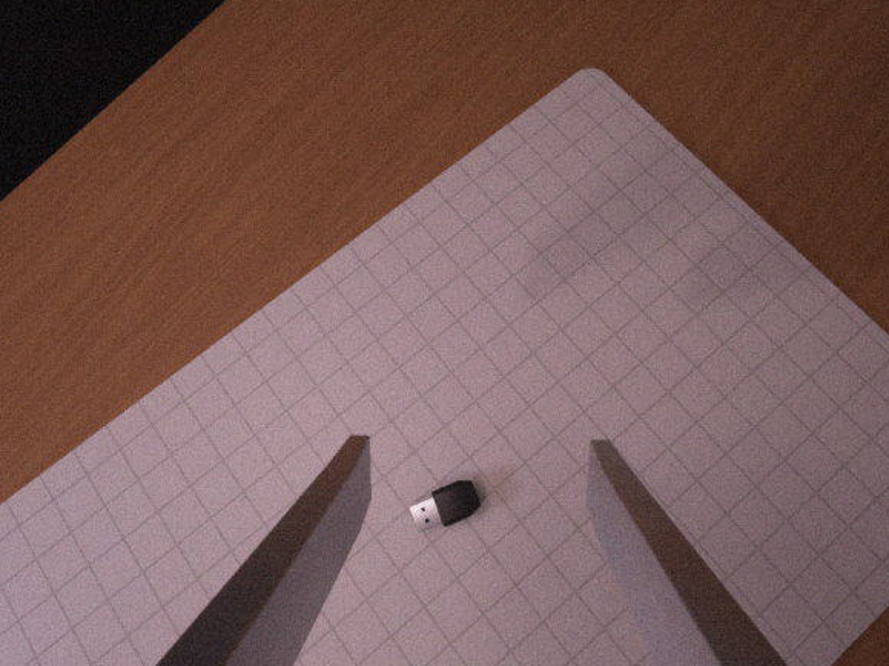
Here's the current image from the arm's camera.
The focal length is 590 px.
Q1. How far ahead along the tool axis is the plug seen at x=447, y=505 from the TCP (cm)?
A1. about 9 centimeters

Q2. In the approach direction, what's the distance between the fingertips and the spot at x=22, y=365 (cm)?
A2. about 15 centimeters

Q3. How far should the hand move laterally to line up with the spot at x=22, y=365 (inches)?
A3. 10 inches left

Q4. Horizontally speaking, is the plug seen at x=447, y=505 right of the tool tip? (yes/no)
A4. no

